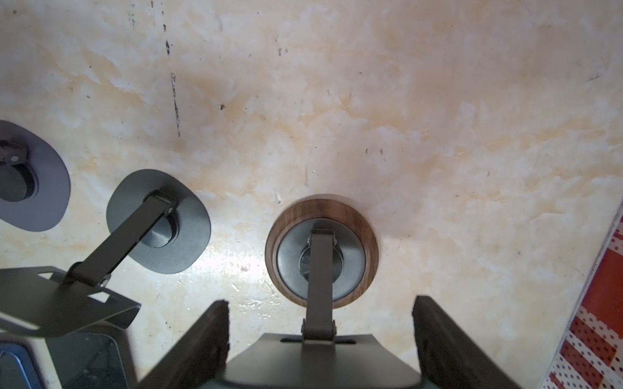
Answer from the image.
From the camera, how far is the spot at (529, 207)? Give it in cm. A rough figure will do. 19cm.
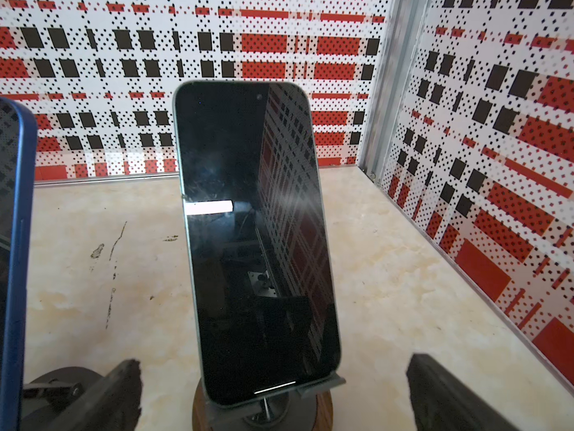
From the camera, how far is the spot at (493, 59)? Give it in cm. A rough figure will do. 32cm.
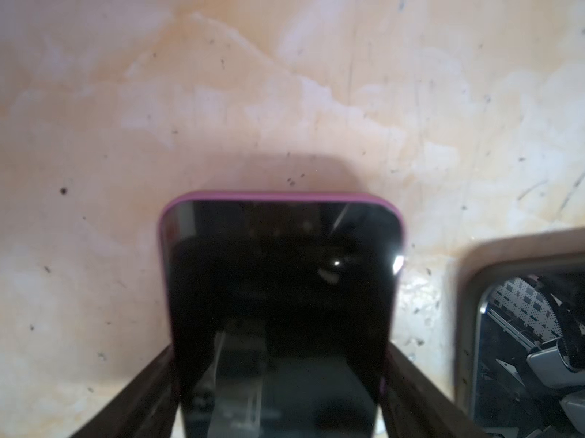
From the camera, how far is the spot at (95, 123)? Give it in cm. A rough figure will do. 8cm.
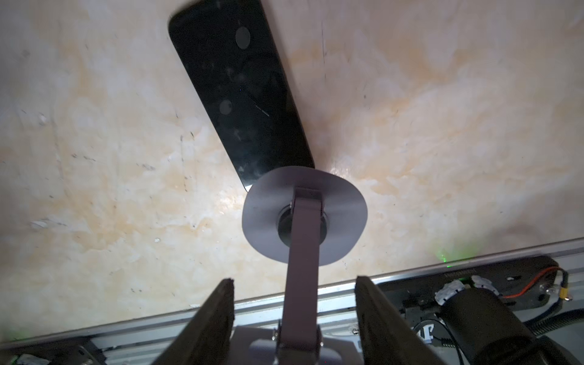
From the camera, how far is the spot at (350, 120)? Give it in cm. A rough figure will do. 18cm.
